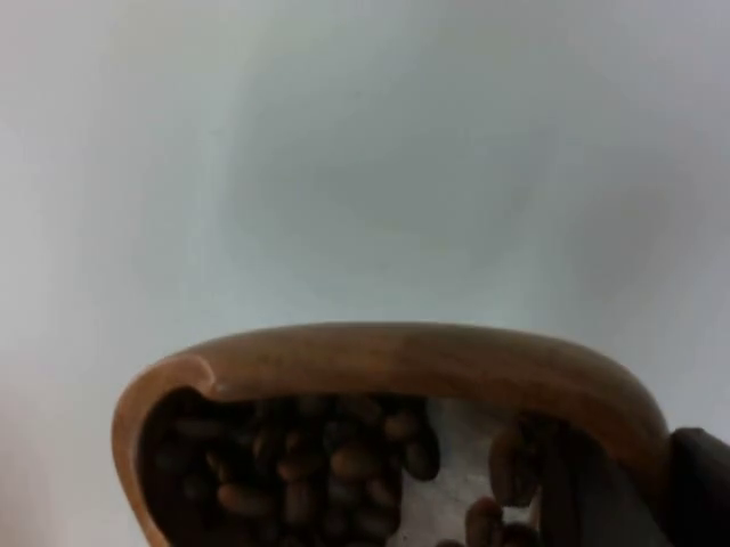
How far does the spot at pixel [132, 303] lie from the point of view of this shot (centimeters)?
About 24 cm.

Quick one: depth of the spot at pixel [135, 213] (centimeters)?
About 23 cm.

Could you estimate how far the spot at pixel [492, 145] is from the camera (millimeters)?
About 224 mm.

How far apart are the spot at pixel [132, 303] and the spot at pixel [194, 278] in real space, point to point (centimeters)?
About 2 cm.

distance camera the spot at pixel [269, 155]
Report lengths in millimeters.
About 227 mm.

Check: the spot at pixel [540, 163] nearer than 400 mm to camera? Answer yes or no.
Yes.

